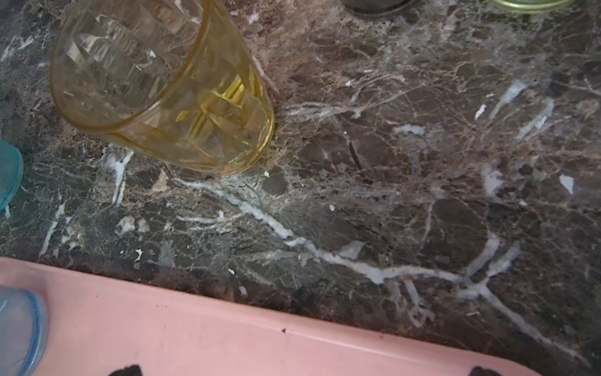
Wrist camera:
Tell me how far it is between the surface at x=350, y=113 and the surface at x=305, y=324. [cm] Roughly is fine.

11 centimeters.

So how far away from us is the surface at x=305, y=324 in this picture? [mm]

173 millimeters.

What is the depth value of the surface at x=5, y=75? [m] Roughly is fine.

0.34 meters.

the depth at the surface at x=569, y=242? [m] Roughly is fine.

0.15 meters.

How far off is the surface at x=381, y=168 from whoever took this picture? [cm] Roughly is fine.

19 centimeters.

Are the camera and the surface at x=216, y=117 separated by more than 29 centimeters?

No.

